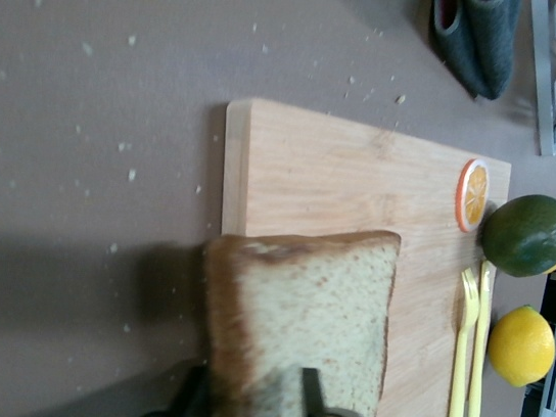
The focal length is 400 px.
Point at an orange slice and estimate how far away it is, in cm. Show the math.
Position in the image: (472, 183)
Edge pixels: (472, 160), (472, 230)
Span in the image = 230 - 160 = 70 px
Real span ≈ 5.6 cm
Depth = focal length · real span / span in the image = 400 · 5.6 / 70 = 32.0 cm
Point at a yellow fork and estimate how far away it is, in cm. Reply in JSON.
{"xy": [470, 307], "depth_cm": 32.7}
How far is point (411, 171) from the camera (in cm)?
24.7
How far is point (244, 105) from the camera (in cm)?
15.8
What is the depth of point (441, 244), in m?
0.29
